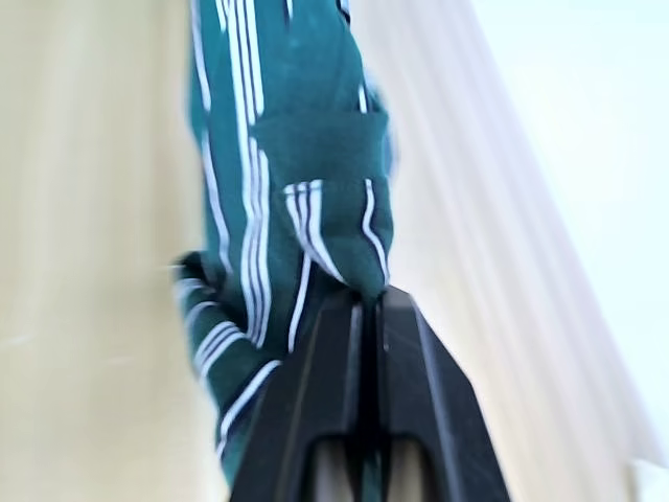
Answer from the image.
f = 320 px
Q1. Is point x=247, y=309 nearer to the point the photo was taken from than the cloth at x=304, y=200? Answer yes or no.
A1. no

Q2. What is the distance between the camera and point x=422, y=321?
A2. The depth is 7.2 centimetres.

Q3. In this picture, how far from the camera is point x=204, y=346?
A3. Depth: 12.6 centimetres.

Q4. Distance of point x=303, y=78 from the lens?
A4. Maybe 11.5 centimetres.

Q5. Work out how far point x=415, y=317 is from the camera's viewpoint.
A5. I'd say 7.1 centimetres.

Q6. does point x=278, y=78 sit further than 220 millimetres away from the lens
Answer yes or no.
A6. no

